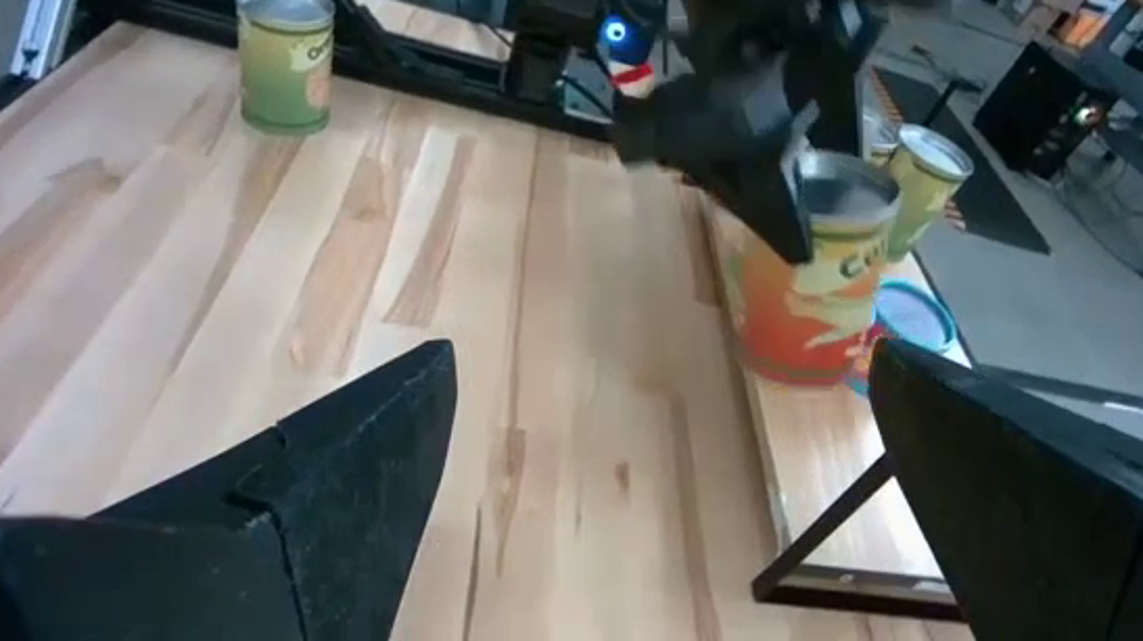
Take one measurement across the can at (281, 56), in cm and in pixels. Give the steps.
Real span ≈ 6.4 cm
Opposite edges: (241, 56), (331, 56)
Span in the image = 331 - 241 = 90 px
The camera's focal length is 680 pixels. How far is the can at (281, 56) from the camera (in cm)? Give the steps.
Distance from the camera = focal length × real span / span in the image = 680 × 6.4 / 90 = 48.4 cm
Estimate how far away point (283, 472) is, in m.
0.06
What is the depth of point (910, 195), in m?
0.56
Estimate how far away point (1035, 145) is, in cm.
321.2
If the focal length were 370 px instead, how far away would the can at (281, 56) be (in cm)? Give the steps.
Distance from the camera = focal length × real span / span in the image = 370 × 6.4 / 90 = 26.3 cm
